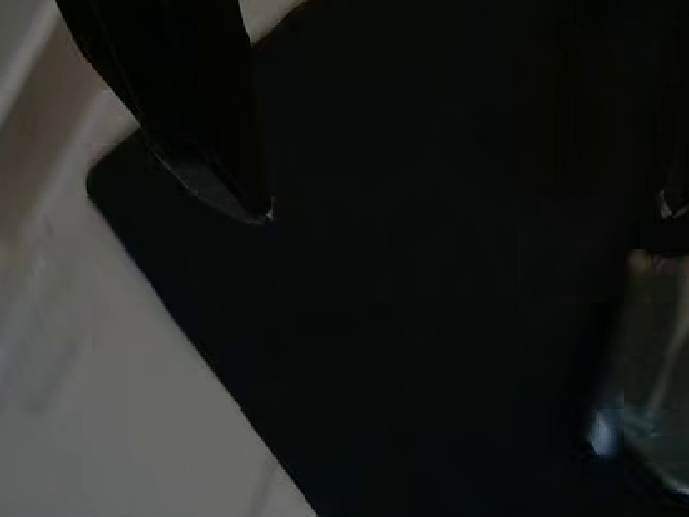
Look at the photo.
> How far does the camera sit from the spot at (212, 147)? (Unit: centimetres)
8.9 cm
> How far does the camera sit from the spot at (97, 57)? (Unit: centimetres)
7.7 cm
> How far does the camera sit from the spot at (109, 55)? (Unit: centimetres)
7.7 cm
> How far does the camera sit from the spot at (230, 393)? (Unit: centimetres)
63.1 cm
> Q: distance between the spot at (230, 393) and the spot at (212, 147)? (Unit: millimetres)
567 mm
